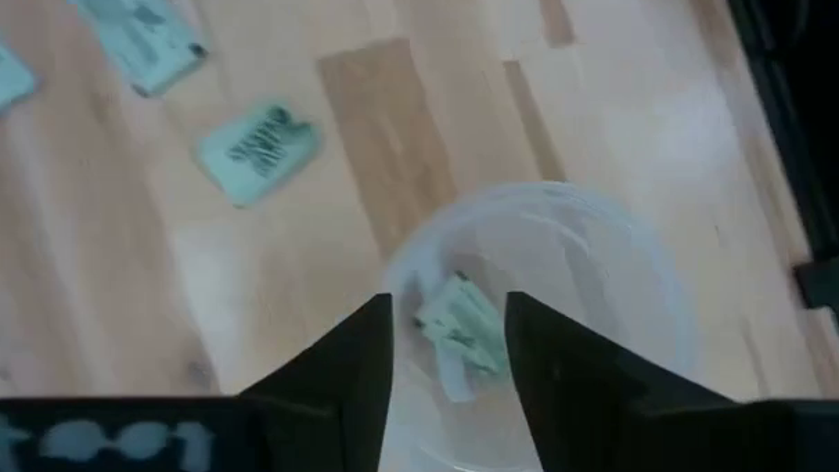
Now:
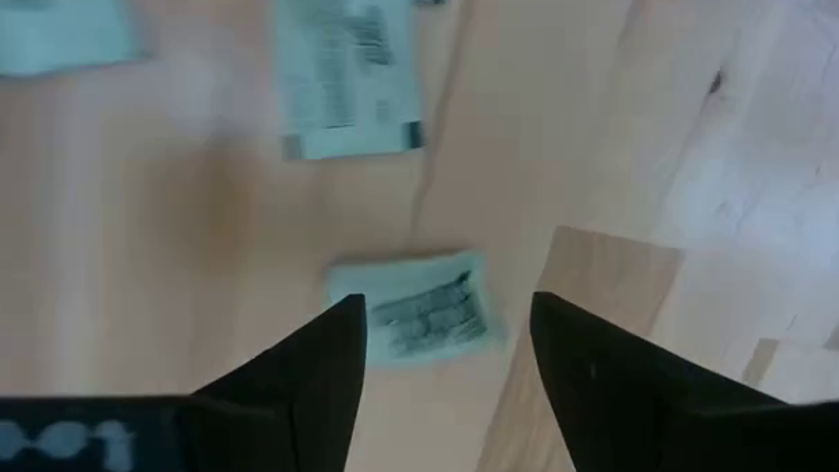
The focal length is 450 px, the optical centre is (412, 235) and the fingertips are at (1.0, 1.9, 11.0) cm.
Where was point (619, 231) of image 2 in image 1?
[355, 41]
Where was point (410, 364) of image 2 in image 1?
[274, 185]
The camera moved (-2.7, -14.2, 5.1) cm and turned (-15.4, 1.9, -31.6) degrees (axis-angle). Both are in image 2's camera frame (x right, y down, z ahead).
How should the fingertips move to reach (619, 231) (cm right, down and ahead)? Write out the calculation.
Match in image 1: (355, 41)
Lens distortion: small
With the camera's turn undone = (355, 41) rotated by (15.4, -1.9, 31.6) degrees = (496, -126)
Parallax in y = -126 - 231 = -357 px
Pixels from centre = -126 - 235 = -361 px
Depth = (focal length · move down - pixels from centre · move ahead) / parallax = (450 · (-14.2) - (-361) · 5.1) / (-357) = (-6390 - (-1841.1)) / (-357) = -4548.9 / (-357) = 12.7 cm
Right of the camera = (x - centre x) · depth / focal length = (619 - 412) · 12.7 / 450 = 5.8 cm
Down from the camera = (y - centre y) · depth / focal length = (231 - 235) · 12.7 / 450 = -0.1 cm
From the fingertips = (right, down, depth) - fingertips = (5.8, -0.1, 12.7) - (1.0, 1.9, 11.0) = (4.8, -2.0, 1.7) cm
Between the fingers? no
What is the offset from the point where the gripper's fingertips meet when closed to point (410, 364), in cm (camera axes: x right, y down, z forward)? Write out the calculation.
Match in image 1: (274, 185)
Lens distortion: small
With the camera's turn undone = (274, 185) rotated by (15.4, -1.9, 31.6) degrees = (331, -18)
Parallax in y = -18 - 364 = -382 px
Pixels from centre = -18 - 235 = -253 px
Depth = (focal length · move down - pixels from centre · move ahead) / parallax = (450 · (-14.2) - (-253) · 5.1) / (-382) = (-6390 - (-1290.3)) / (-382) = -5099.7 / (-382) = 13.3 cm
Right of the camera = (x - centre x) · depth / focal length = (410 - 412) · 13.3 / 450 = -0.1 cm
Down from the camera = (y - centre y) · depth / focal length = (364 - 235) · 13.3 / 450 = 3.8 cm
From the fingertips = (right, down, depth) - fingertips = (-0.1, 3.8, 13.3) - (1.0, 1.9, 11.0) = (-1.1, 1.9, 2.3) cm
Between the fingers? no
